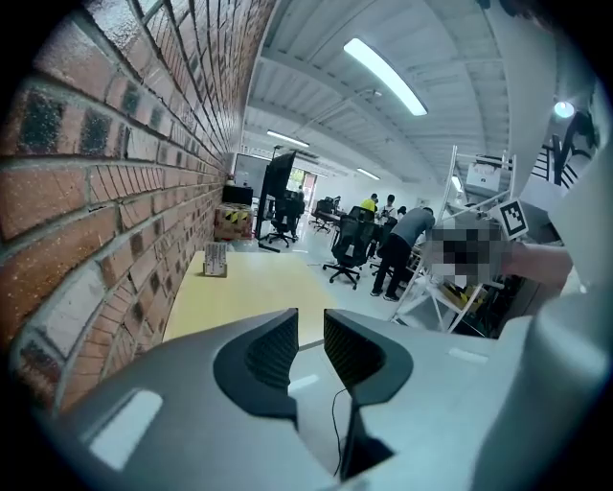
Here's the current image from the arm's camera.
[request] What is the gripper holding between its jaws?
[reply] The gripper isn't holding anything; its jaws are open and empty.
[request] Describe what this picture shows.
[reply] A wide-angle view past a gripper's open dark jaws shows a pale yellow tabletop beside a brick wall, with office chairs, several people and a white metal frame in a bright room beyond.
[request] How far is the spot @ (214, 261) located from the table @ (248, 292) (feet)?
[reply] roughly 0.7 ft
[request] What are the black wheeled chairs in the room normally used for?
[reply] Sitting at a desk
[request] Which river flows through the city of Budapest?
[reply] The Danube flows through Budapest.
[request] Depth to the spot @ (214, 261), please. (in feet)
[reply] roughly 1.8 ft
